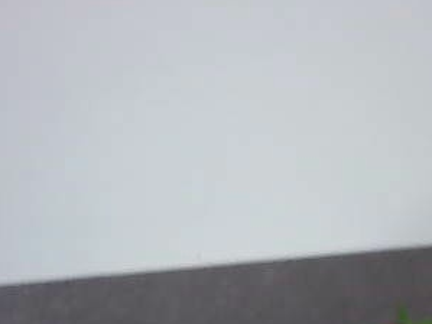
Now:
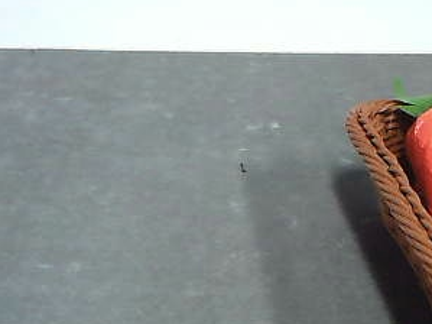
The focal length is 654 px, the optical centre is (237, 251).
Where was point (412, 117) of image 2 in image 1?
out of view
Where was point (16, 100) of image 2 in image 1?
out of view
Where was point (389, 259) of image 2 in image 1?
out of view
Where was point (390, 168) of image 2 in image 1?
out of view
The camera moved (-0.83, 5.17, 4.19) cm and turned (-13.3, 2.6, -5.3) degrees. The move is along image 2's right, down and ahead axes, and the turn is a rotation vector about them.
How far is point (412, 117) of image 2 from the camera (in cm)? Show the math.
Same point in image 1: out of view, so can't triangulate
Depth ≈ 40.7 cm
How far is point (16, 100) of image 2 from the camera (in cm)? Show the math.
Same point in image 1: out of view, so can't triangulate
Depth ≈ 58.2 cm
